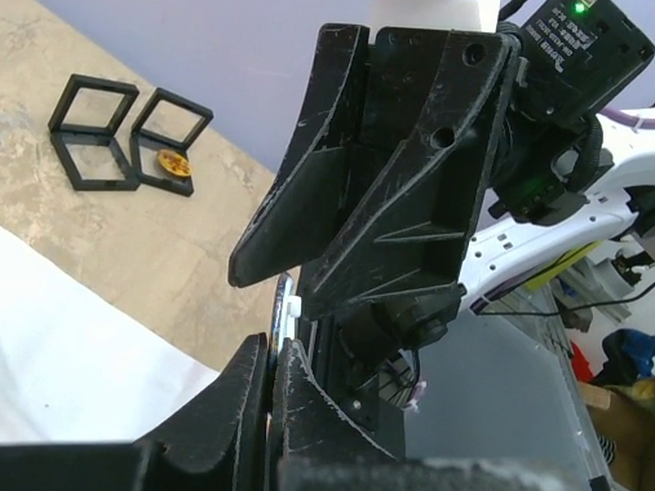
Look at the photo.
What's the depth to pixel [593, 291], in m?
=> 1.376m
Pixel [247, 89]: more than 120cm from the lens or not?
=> No
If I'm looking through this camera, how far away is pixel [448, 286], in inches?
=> 8.5in
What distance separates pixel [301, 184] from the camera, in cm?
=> 20.3cm
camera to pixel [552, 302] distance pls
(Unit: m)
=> 1.159m
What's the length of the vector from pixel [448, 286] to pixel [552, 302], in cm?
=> 105.5cm
